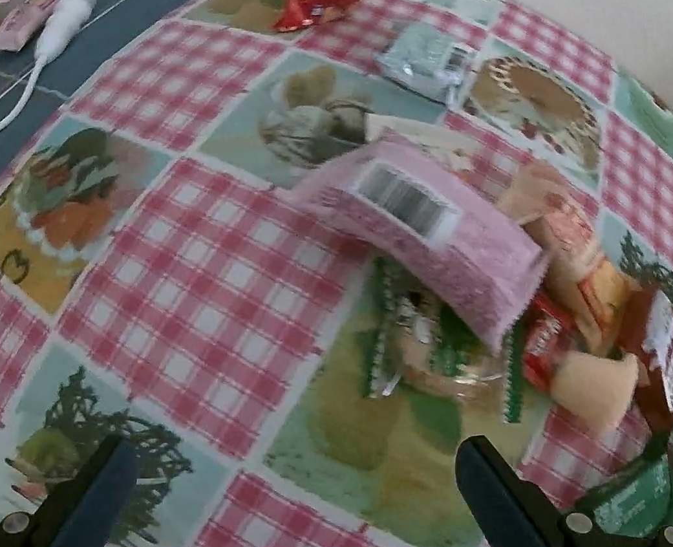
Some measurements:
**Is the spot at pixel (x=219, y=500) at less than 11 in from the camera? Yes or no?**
Yes

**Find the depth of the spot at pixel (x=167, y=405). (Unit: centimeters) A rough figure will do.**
Close to 16 cm.

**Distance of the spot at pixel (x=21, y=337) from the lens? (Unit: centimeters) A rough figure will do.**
16 cm from the camera.

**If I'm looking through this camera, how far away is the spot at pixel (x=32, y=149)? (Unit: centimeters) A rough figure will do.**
Roughly 21 cm from the viewpoint.

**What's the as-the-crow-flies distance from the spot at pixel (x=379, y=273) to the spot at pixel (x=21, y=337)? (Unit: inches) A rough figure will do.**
Close to 8 in.

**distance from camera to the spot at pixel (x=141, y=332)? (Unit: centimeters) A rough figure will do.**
I'd say 17 cm.

